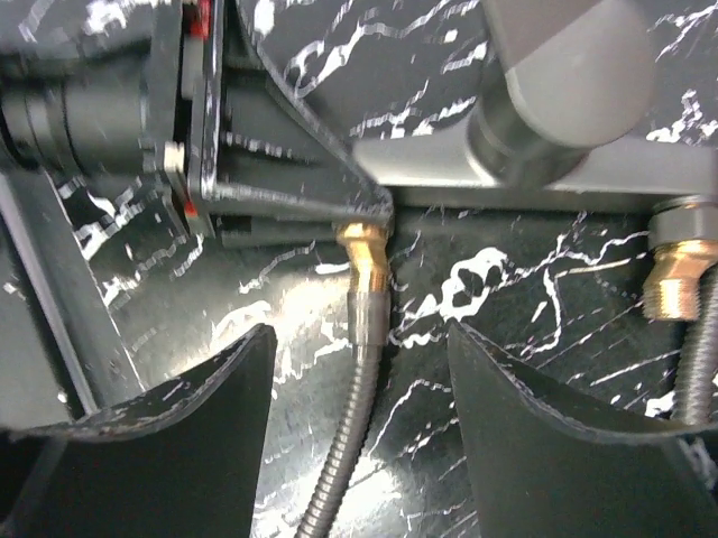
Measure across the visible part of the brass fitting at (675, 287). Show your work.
Actual size ≈ 3.6 cm
Endpoints: (665, 319), (691, 239)
Size in pixels = sqrt((691 - 665)^2 + (319 - 239)^2) = 84 px
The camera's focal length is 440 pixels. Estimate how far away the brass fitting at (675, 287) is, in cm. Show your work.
Depth = focal length * actual size / size in pixels = 440 * 3.6 / 84 = 18.9 cm
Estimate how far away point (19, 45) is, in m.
0.172
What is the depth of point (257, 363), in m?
0.124
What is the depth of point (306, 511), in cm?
21.3
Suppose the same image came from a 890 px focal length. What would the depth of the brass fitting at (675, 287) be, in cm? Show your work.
Depth = focal length * actual size / size in pixels = 890 * 3.6 / 84 = 38.1 cm
